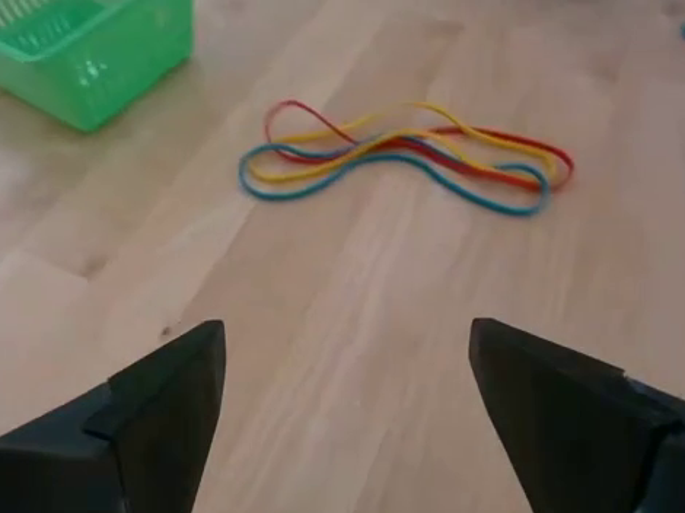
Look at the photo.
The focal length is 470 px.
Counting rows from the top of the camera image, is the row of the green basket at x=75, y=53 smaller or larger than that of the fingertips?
smaller

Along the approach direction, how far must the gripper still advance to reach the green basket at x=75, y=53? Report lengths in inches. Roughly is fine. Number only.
6

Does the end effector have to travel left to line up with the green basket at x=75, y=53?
yes

